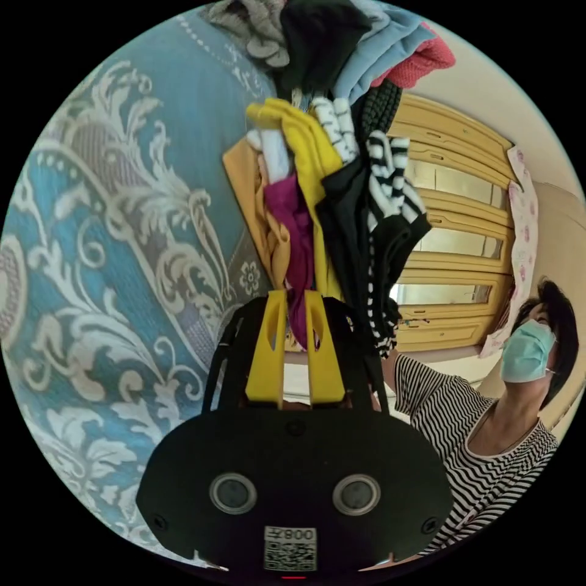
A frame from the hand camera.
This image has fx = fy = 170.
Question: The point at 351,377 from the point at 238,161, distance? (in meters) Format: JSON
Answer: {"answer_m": 0.171}

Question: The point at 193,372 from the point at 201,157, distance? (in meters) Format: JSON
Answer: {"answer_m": 0.142}

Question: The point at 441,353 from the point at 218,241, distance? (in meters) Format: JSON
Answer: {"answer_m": 1.622}

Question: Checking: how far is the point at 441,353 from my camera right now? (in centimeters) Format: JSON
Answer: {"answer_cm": 105.4}

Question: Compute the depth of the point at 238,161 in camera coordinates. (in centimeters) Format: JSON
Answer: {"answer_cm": 11.2}

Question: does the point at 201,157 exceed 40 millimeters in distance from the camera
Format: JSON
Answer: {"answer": true}

